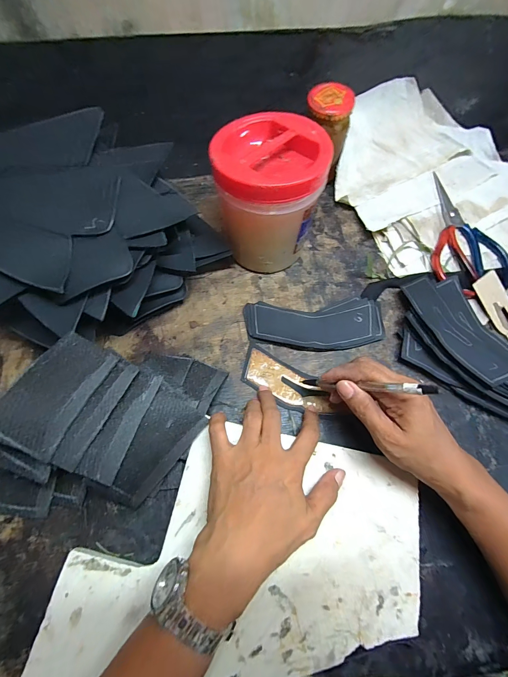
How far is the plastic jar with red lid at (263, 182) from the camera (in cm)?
35.6
